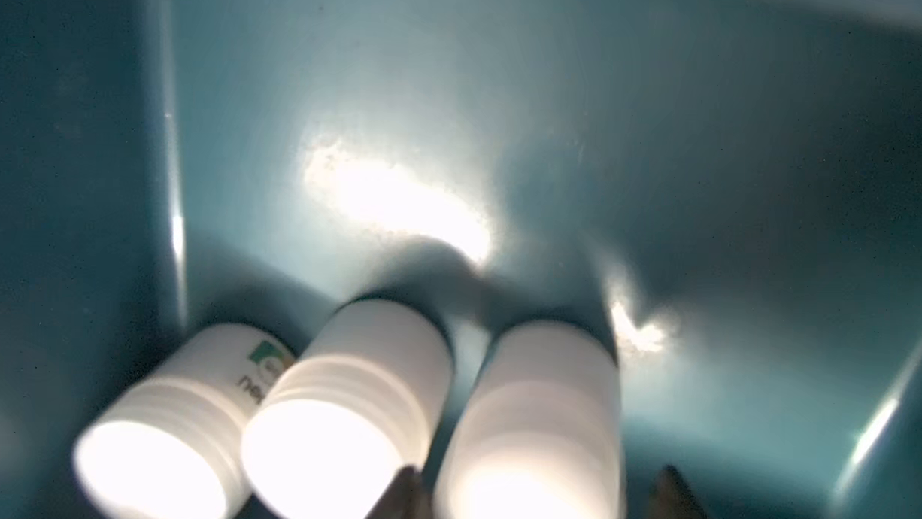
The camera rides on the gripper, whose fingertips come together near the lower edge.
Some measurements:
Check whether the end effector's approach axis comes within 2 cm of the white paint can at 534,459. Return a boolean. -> True
